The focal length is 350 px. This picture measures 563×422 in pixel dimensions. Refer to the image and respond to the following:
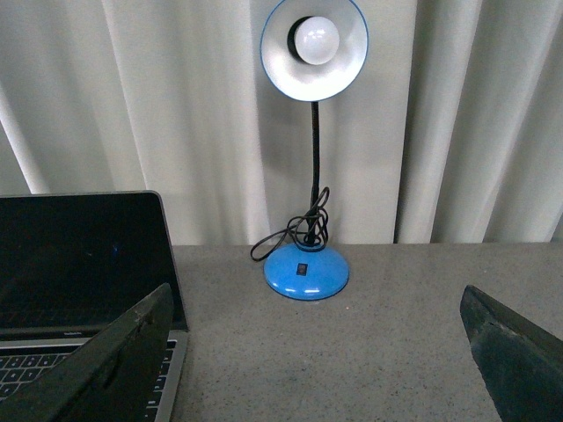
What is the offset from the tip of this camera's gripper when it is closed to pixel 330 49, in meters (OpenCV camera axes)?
(0.044, -0.201, 0.274)

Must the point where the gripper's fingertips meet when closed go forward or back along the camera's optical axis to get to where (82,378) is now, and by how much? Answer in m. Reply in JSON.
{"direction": "back", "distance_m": 0.036}

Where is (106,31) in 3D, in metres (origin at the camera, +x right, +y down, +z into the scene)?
(-0.247, -0.259, 0.486)

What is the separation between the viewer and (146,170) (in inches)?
22.34

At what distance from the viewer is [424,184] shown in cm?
58.3

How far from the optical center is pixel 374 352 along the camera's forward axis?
439mm

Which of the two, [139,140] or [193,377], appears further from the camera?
[139,140]

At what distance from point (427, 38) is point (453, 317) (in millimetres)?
396

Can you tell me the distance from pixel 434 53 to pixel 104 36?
46.8 cm

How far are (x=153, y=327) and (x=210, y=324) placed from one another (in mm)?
420

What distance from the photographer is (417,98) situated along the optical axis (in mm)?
533

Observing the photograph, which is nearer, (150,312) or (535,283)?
(150,312)

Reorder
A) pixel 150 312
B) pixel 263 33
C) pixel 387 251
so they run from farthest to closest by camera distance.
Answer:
pixel 387 251, pixel 263 33, pixel 150 312

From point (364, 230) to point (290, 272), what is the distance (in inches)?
7.01

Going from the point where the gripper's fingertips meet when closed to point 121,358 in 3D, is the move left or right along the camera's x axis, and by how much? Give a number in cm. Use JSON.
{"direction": "left", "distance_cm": 4.1}

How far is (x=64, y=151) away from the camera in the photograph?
579 mm

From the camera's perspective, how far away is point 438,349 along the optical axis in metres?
0.442

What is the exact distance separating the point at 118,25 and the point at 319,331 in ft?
1.584

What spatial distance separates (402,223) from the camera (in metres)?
0.637

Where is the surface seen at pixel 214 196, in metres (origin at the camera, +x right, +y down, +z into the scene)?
(-0.121, -0.034, 0.626)

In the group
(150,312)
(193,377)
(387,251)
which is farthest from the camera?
(387,251)

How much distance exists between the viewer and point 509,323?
8.1 cm

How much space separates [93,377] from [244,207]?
55.6cm

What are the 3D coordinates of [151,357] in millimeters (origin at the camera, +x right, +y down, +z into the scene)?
(-32, 35, 86)

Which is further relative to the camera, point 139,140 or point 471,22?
point 139,140

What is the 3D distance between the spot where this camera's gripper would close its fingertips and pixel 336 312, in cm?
42.2

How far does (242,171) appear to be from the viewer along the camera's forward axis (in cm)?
58.1
